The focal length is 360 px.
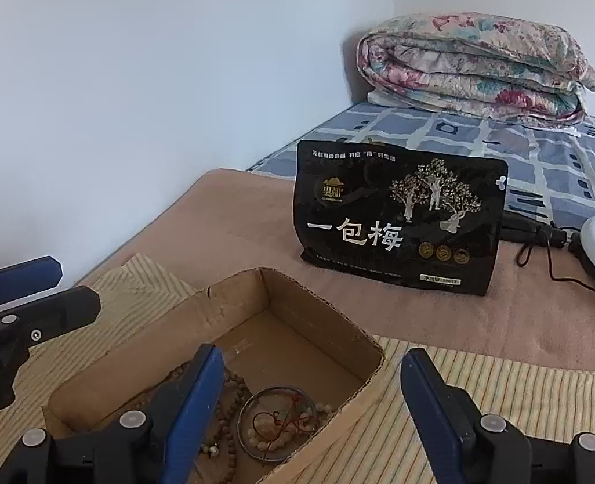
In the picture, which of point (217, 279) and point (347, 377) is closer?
point (347, 377)

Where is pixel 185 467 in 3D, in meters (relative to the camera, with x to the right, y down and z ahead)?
(-0.029, 0.056, 0.074)

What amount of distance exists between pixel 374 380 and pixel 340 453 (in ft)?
0.23

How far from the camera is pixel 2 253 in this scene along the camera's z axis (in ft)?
1.21

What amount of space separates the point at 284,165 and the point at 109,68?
414 mm

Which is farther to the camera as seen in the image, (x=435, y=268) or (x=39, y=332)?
(x=435, y=268)

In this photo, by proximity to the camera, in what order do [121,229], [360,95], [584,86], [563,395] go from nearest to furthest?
[563,395] → [121,229] → [584,86] → [360,95]

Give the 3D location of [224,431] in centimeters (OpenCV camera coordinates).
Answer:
(-6.2, 15.7, 26.4)

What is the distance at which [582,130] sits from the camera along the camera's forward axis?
0.85 m

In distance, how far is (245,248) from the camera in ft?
1.59

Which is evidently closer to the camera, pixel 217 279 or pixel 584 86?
pixel 217 279

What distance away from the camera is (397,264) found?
38.6 centimetres

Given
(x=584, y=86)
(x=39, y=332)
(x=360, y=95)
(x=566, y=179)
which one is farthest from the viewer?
(x=360, y=95)

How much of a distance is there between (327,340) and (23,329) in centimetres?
25.4

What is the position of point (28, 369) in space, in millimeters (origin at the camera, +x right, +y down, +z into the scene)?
(-343, 156, 336)

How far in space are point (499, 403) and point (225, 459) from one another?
0.23 m

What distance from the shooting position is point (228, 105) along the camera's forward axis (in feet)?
2.24

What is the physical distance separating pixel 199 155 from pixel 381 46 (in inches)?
26.29

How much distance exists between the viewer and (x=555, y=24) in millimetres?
919

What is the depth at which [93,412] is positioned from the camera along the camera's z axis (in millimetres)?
267

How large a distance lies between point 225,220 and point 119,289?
0.20 m

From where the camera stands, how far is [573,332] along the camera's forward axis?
0.29 meters

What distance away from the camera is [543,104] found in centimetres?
79.0
